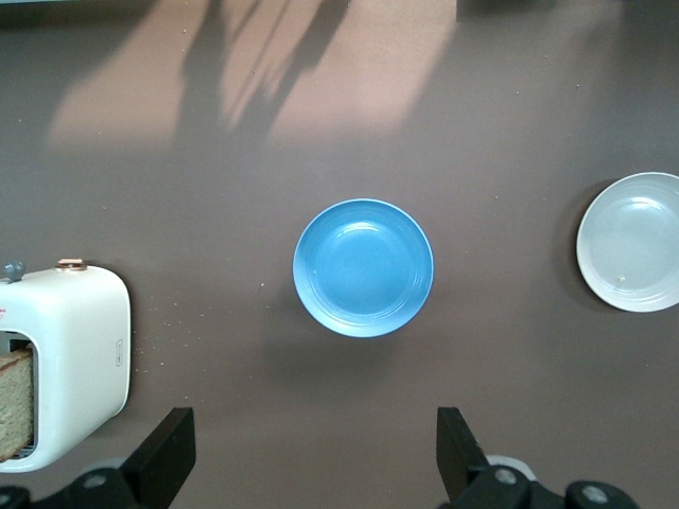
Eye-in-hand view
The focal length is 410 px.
to avoid bumping into the blue plate near (364, 260), should the gripper go left or right?
(A) right
(B) left

B

For the white toaster near (69, 310) to reach the location of the bread near (15, 363), what distances along the camera's left/right, up/down and forward/back are needed?
(A) left: 1.4 inches / up: 2.1 inches / back: 1.4 inches
(B) left: 1.4 inches / down: 2.1 inches / back: 1.4 inches
(C) right: 1.4 inches / down: 2.1 inches / back: 1.4 inches
(D) right: 1.4 inches / up: 2.1 inches / back: 1.4 inches

B

In the image, going from the blue plate near (364, 260) to the bread, is the direction up or down?
(A) up
(B) down

B

